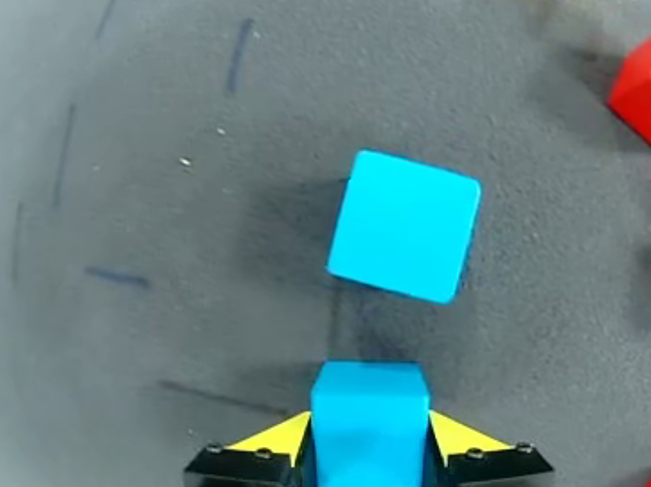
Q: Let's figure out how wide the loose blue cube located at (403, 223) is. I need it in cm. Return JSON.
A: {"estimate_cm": 3.0}
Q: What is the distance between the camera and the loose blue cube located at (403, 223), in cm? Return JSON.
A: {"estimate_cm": 8.5}
